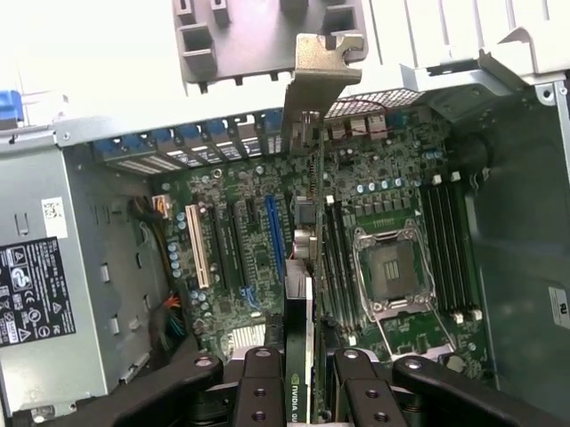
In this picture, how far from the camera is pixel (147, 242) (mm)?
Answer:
338 mm
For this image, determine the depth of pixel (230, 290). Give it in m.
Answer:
0.371 m
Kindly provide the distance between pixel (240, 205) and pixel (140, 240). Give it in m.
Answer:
0.106 m
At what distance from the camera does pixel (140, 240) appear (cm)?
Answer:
32.3 cm
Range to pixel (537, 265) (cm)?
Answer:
28.3 cm
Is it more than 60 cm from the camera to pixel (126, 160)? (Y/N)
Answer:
N
